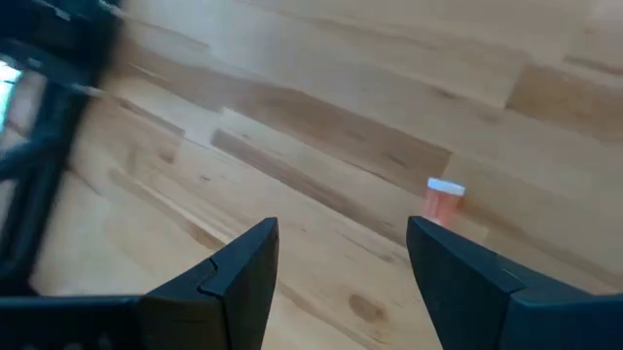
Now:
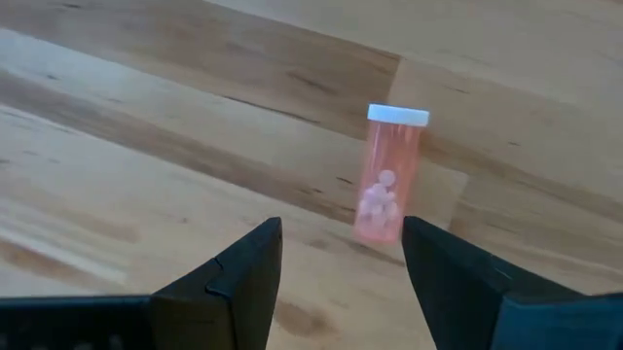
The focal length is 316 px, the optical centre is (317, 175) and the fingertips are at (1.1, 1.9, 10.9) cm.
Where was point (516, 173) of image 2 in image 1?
[522, 233]
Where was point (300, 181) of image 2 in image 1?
[377, 216]
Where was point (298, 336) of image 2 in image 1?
[366, 321]
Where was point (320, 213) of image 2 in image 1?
[389, 238]
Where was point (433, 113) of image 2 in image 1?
[468, 188]
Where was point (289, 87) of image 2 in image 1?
[381, 161]
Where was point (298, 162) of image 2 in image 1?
[379, 205]
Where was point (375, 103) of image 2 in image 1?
[432, 177]
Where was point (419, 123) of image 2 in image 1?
[457, 194]
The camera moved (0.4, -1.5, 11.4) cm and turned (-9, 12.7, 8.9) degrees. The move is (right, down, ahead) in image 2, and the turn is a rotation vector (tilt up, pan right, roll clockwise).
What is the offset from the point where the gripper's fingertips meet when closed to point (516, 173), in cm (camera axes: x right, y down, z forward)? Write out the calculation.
Same point in image 1: (522, 233)
Lens distortion: small
Corrected for the turn = (522, 233) rotated by (9, -12.7, -8.9) degrees = (435, 156)
Disparity in x = 435 - 516 = -81 px
Pixels from centre = 435 - 317 = 118 px
Depth = (focal length · move right - pixels from centre · move ahead) / disparity = (316 · 0.4 - 118 · 11.4) / (-81) = (126.4 - 1345.2) / (-81) = -1218.8 / (-81) = 15.0 cm
Right of the camera = (x - centre x) · depth / focal length = (516 - 317) · 15.0 / 316 = 9.4 cm
Down from the camera = (y - centre y) · depth / focal length = (173 - 175) · 15.0 / 316 = -0.1 cm
From the fingertips = (right, down, depth) - fingertips = (9.4, -0.1, 15.0) - (1.1, 1.9, 10.9) = (8.3, -2.0, 4.1) cm
Would closing now pinch that exact spot? no
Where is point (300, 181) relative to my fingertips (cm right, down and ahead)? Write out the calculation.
Same point in image 1: (377, 216)
Lens distortion: small
Corrected for the turn = (377, 216) rotated by (9, -12.7, -8.9) degrees = (308, 162)
Disparity in y = 162 - 181 = -19 px
Pixels from centre = 162 - 175 = -13 px
Depth = (focal length · move down - pixels from centre · move ahead) / disparity = (316 · (-1.5) - (-13) · 11.4) / (-19) = (-474 - (-148.2)) / (-19) = -325.8 / (-19) = 17.1 cm
Right of the camera = (x - centre x) · depth / focal length = (300 - 317) · 17.1 / 316 = -0.9 cm
Down from the camera = (y - centre y) · depth / focal length = (181 - 175) · 17.1 / 316 = 0.3 cm
From the fingertips = (right, down, depth) - fingertips = (-0.9, 0.3, 17.1) - (1.1, 1.9, 10.9) = (-2.0, -1.6, 6.2) cm
Would closing now pinch that exact spot? no
